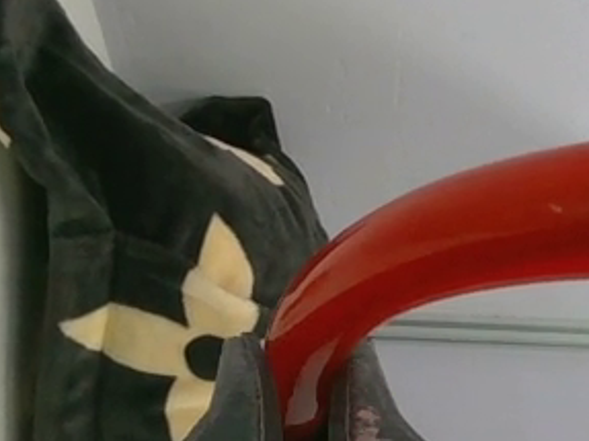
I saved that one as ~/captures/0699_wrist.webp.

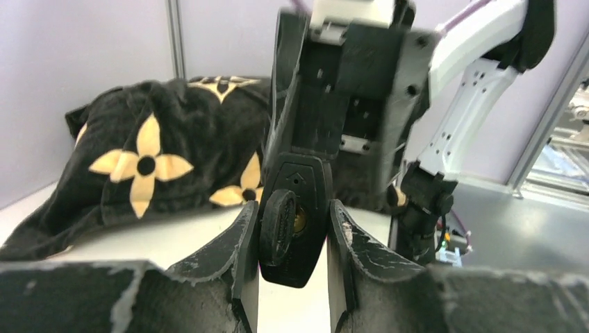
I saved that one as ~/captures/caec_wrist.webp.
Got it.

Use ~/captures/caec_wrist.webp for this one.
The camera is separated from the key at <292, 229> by 10.3 centimetres.
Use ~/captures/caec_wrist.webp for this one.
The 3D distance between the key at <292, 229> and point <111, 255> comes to 51.1 centimetres.
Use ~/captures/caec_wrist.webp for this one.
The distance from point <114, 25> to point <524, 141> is 105.6 centimetres.
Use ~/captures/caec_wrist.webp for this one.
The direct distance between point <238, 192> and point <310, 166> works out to 50.0 centimetres.
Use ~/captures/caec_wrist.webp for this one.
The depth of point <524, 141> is 74.8 centimetres.
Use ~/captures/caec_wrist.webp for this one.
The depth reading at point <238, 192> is 60.5 centimetres.
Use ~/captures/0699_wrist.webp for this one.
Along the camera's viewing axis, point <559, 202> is 8.4 centimetres out.
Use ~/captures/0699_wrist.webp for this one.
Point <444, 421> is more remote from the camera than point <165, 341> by 49.2 centimetres.
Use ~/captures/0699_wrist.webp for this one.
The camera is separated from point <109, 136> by 54.3 centimetres.
